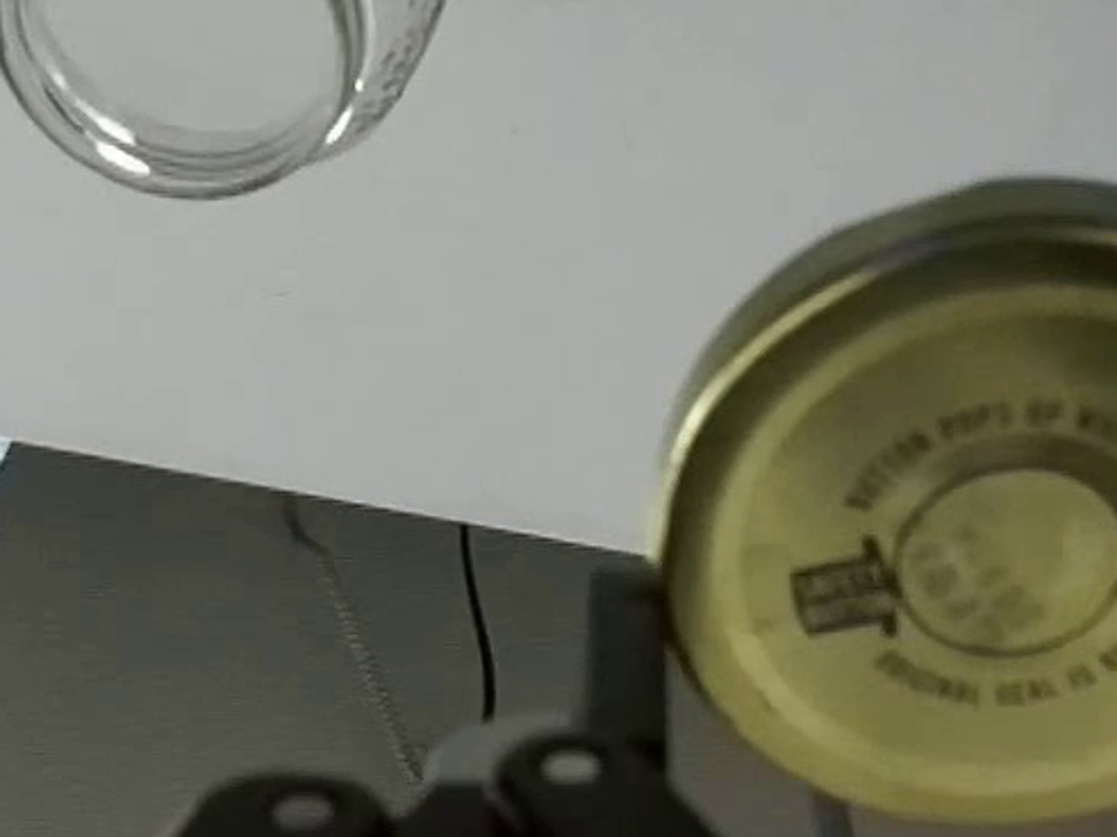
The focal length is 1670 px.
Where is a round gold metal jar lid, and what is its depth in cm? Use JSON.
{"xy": [1018, 519], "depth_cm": 15.1}
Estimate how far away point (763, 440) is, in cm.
14.7
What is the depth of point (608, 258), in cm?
49.8
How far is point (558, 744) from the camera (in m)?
0.124
